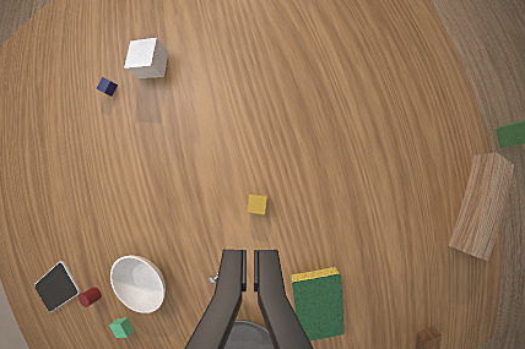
The off-center distance of the cube at (107,86) from the gripper centerline is 23.3 centimetres left.
Relative to the gripper, the spot at pixel (326,65) is on the right.
With respect to the gripper tips, the lateral displacement of the bowl at (137,283) is 17.7 centimetres left.
The approach-axis offset between the TCP and the block at (122,327) is 2.9 centimetres.
The forward offset of the block at (256,203) from the gripper's fingertips along the approach axis is 16.3 centimetres.
The lateral correction needed for the cube at (146,58) is to the left.
